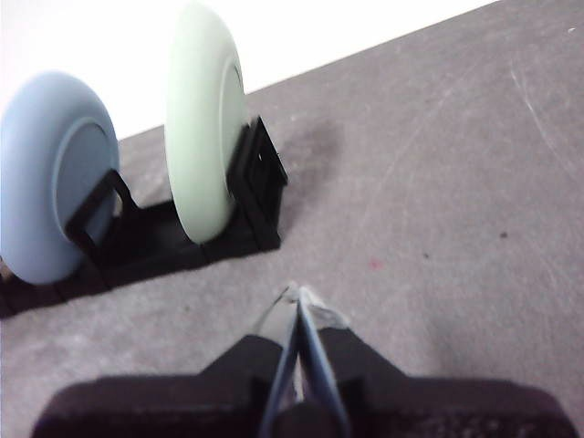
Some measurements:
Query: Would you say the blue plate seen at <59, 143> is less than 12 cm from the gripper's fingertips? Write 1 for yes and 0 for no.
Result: 0
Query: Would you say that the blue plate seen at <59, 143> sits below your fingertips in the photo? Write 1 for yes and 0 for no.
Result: 0
